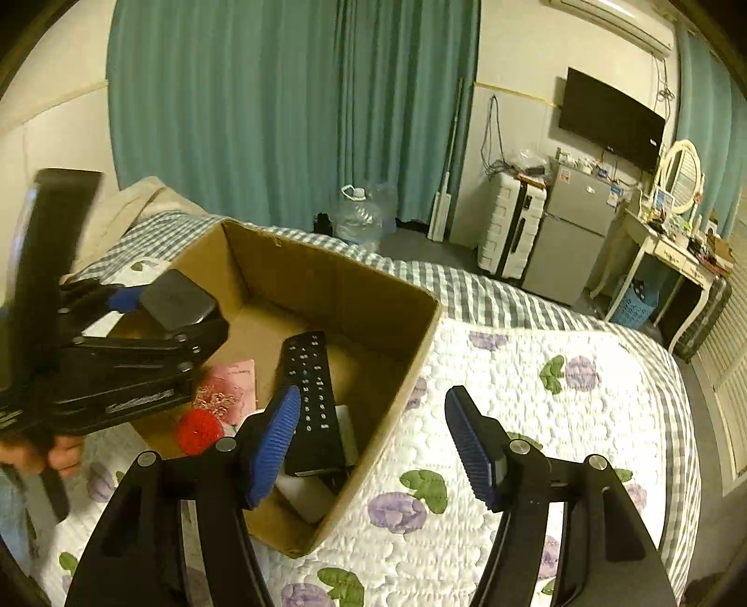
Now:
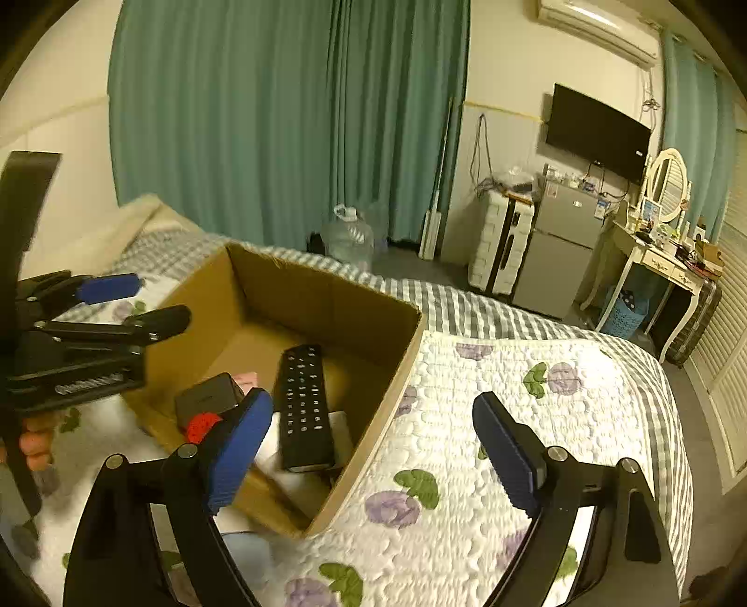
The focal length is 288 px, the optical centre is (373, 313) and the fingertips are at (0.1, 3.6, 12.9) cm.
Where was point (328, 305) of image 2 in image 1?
[334, 289]
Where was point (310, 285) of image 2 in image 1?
[314, 267]
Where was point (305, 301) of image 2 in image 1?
[309, 284]
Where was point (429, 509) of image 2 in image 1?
[436, 514]
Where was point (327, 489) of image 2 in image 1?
[329, 492]
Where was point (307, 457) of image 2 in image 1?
[312, 460]
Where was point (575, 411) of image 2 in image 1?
[592, 409]
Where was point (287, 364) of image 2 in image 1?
[289, 354]
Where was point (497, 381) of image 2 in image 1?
[512, 374]
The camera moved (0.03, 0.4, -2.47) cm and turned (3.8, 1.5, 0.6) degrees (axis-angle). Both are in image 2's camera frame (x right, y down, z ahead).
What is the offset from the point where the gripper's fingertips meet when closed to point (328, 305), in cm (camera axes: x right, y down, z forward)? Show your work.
Same point in image 1: (334, 289)
Lens distortion: small
Corrected for the turn = (334, 289) rotated by (-3.8, -1.5, -0.6) degrees = (326, 309)
Shift in y = 309 - 305 = 4 px, too small to triangulate
Estimated depth ≈ 27.2 cm
Right of the camera = (x - centre x) · depth / focal length = (328 - 373) · 27.2 / 288 = -4.2 cm
Down from the camera = (y - centre y) · depth / focal length = (305 - 313) · 27.2 / 288 = -0.8 cm
Offset = (right, down, depth) - fingertips = (-4.2, -0.8, 27.2) - (0.1, 3.6, 12.9) = (-4.3, -4.4, 14.3) cm
Is that point where the fingertips would close? no
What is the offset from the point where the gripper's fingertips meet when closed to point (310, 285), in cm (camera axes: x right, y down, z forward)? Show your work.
Same point in image 1: (314, 267)
Lens distortion: small
Corrected for the turn = (314, 267) rotated by (-3.8, -1.5, -0.6) degrees = (306, 287)
Shift in x = 306 - 310 = -4 px, too small to triangulate
Estimated depth ≈ 26.3 cm
Right of the camera ≈ -5.8 cm
Down from the camera ≈ -2.7 cm
Offset = (right, down, depth) - fingertips = (-5.8, -2.7, 26.3) - (0.1, 3.6, 12.9) = (-5.9, -6.3, 13.4) cm
Is that point where the fingertips would close? no
